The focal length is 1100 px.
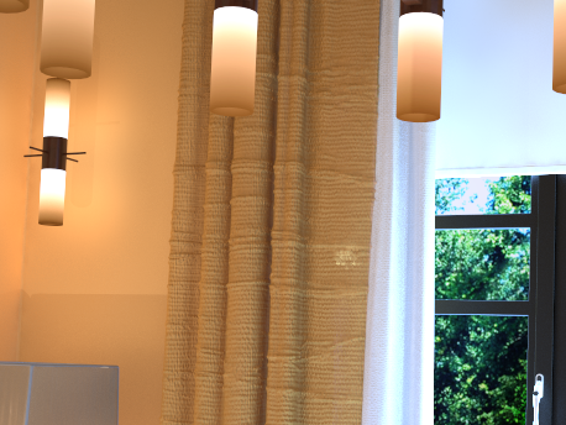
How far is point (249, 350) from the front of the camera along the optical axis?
359cm

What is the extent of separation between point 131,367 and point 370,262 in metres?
1.07

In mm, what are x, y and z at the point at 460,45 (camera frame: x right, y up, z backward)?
(627, 589, -3877)

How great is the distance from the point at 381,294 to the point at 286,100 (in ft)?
2.40

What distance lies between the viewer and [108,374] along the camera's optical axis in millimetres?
3733

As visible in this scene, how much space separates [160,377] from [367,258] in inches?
37.8

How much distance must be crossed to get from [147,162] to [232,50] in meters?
2.02

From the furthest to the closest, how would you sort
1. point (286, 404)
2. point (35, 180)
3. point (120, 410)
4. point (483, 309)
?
point (35, 180) > point (120, 410) > point (483, 309) > point (286, 404)

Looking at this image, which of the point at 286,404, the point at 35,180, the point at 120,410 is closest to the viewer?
the point at 286,404

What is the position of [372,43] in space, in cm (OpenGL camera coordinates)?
(29, 55, -362)

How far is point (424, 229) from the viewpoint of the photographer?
3505 mm

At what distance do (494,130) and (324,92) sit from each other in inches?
24.4

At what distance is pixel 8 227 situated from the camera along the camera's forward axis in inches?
167

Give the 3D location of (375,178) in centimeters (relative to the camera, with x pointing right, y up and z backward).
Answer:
(30, 11, -355)

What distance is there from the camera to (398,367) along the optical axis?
3.47m

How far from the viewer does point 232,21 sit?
2.15 m

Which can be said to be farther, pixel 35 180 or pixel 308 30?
pixel 35 180

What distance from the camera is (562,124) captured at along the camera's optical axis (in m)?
3.67

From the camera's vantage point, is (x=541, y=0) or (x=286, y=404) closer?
(x=286, y=404)

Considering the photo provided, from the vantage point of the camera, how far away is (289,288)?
3.55 meters

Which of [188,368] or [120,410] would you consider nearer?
[188,368]

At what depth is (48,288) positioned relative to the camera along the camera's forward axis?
425 cm

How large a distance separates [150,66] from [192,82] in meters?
0.38
